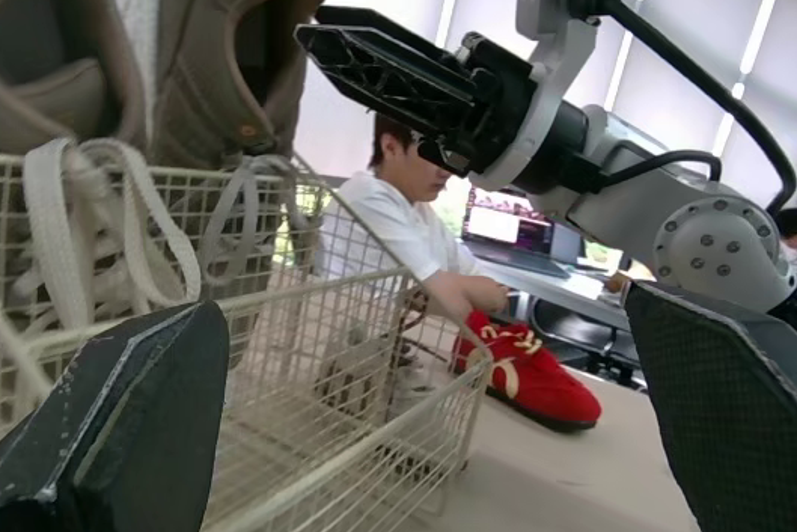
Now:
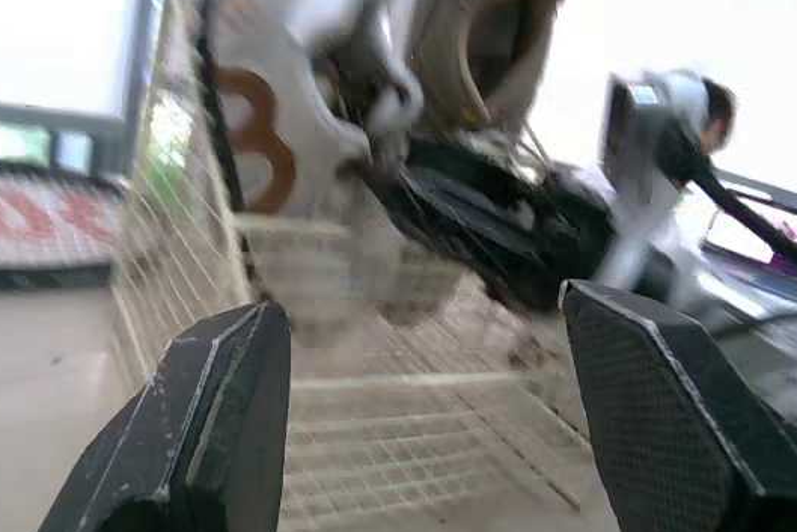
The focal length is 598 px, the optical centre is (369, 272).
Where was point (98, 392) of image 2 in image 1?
out of view
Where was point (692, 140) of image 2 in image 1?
moved
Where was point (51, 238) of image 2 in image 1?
out of view
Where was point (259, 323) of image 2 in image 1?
on the gripper
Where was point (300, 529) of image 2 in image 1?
out of view
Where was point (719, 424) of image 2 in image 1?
on the gripper
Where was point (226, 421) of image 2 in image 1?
on the gripper
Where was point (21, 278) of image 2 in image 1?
out of view
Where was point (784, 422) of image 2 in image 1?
on the gripper
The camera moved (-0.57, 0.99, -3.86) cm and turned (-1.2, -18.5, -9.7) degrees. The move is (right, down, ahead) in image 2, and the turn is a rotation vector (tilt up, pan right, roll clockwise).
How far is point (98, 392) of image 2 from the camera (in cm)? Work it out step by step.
Same point in image 1: out of view, so can't triangulate
Depth by eye ≈ 31.7 cm
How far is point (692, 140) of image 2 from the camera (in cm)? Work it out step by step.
Same point in image 1: it moved, so can't triangulate
Depth by eye ≈ 21.2 cm
